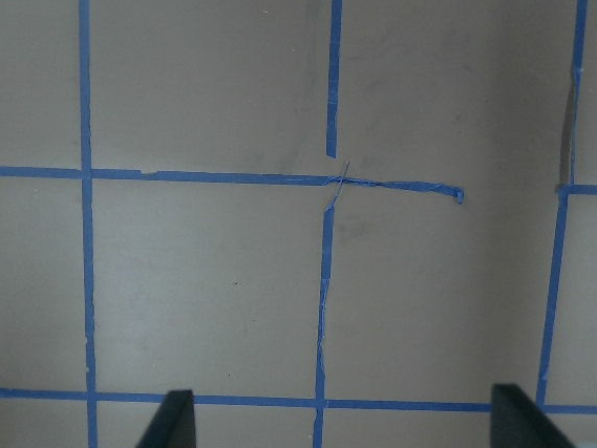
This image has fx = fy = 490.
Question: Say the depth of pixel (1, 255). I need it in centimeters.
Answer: 50.4 centimetres

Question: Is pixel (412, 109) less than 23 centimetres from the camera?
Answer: Nope

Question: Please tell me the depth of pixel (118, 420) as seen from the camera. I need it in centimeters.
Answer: 52.9 centimetres

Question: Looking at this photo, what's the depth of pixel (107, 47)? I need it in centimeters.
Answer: 47.3 centimetres

